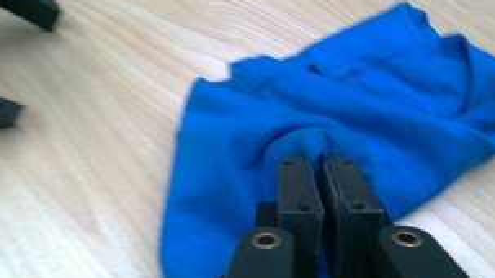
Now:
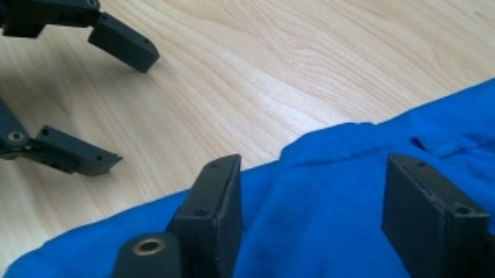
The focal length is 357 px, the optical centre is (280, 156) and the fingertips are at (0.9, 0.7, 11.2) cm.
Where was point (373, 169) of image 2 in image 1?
[275, 96]
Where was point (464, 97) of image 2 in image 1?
[360, 27]
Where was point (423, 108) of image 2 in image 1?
[325, 43]
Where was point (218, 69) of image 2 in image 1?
[127, 24]
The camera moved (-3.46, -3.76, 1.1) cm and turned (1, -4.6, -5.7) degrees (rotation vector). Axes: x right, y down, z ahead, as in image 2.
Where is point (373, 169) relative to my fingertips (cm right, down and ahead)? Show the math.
Match in image 1: (275, 96)
Lens distortion: small
With the camera's turn undone = (275, 96) rotated by (-1, 4.6, 5.7) degrees = (309, 103)
Parallax in y = 103 - 169 = -66 px
Pixels from centre = 103 - 156 = -53 px
Depth = (focal length · move down - pixels from centre · move ahead) / parallax = (357 · (-3.76) - (-53) · 1.1) / (-66) = (-1342.32 - (-58.3)) / (-66) = -1284.02 / (-66) = 19.5 cm
Right of the camera = (x - centre x) · depth / focal length = (373 - 280) · 19.5 / 357 = 5.1 cm
Down from the camera = (y - centre y) · depth / focal length = (169 - 156) · 19.5 / 357 = 0.7 cm
Offset = (right, down, depth) - fingertips = (5.1, 0.7, 19.5) - (0.9, 0.7, 11.2) = (4.2, 0.0, 8.3) cm
If I closed now, would that point be between the fingertips? no
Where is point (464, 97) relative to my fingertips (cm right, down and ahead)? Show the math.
Match in image 1: (360, 27)
Lens distortion: small
With the camera's turn undone = (360, 27) rotated by (-1, 4.6, 5.7) degrees = (403, 41)
Parallax in x = 403 - 464 = -61 px
Pixels from centre = 403 - 280 = 123 px
Depth = (focal length · move right - pixels from centre · move ahead) / parallax = (357 · (-3.46) - 123 · 1.1) / (-61) = (-1235.22 - 135.3) / (-61) = -1370.52 / (-61) = 22.5 cm
Right of the camera ≈ 11.7 cm
Down from the camera ≈ -3.8 cm
Offset = (right, down, depth) - fingertips = (11.7, -3.8, 22.5) - (0.9, 0.7, 11.2) = (10.8, -4.5, 11.3) cm
If I closed now, would that point be between the fingertips? no
